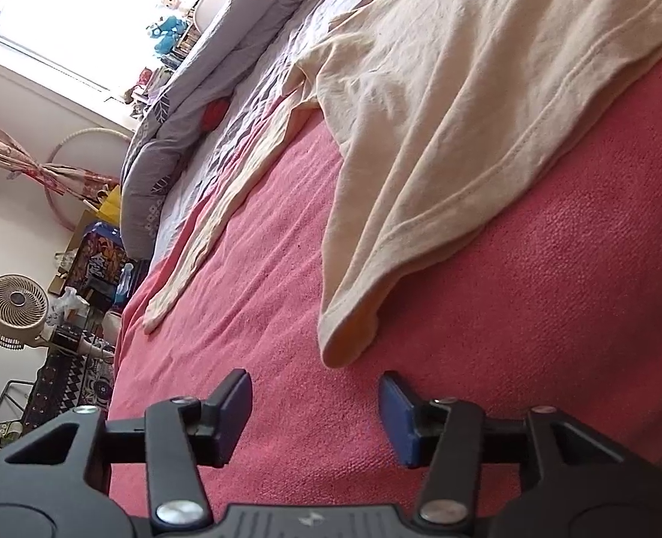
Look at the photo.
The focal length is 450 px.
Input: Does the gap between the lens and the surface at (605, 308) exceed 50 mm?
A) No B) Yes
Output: B
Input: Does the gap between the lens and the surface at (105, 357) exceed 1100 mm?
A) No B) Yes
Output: B
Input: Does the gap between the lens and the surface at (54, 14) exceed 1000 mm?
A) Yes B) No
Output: A
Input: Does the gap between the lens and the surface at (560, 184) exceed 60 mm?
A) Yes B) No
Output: A
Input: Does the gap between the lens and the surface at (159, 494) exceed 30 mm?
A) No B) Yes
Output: B
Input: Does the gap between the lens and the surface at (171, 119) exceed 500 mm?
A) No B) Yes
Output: B
